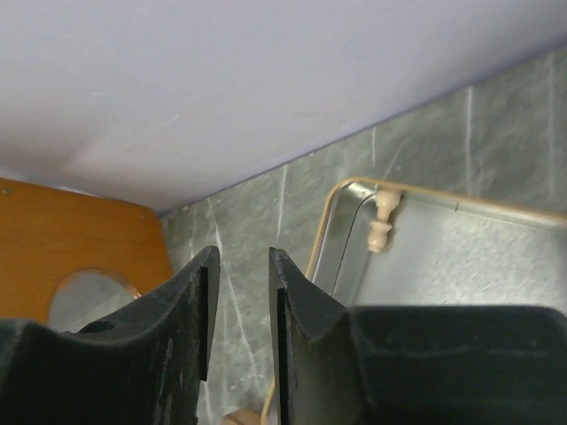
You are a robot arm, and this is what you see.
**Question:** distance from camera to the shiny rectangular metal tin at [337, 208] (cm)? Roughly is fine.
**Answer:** 28 cm

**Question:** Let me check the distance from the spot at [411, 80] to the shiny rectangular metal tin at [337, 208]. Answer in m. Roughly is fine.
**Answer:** 0.10 m

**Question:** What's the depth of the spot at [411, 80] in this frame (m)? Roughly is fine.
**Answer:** 0.27 m

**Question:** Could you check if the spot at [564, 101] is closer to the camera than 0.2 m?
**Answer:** no

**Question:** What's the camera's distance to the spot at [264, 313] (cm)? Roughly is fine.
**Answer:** 33 cm

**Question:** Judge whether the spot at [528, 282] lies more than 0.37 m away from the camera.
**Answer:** no

